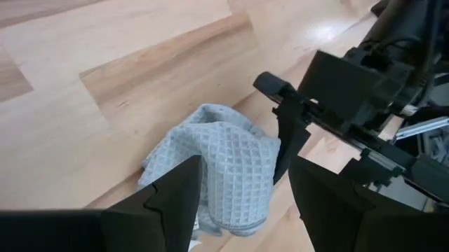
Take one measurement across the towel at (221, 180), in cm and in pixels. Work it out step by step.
Actual size: about 10.8 cm
Edges: (176, 125), (260, 227)
Size in the image = sqrt((260 - 176)^2 + (227 - 125)^2) = 132 px
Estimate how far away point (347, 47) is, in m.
0.430
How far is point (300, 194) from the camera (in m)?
0.093
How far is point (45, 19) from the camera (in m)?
0.159
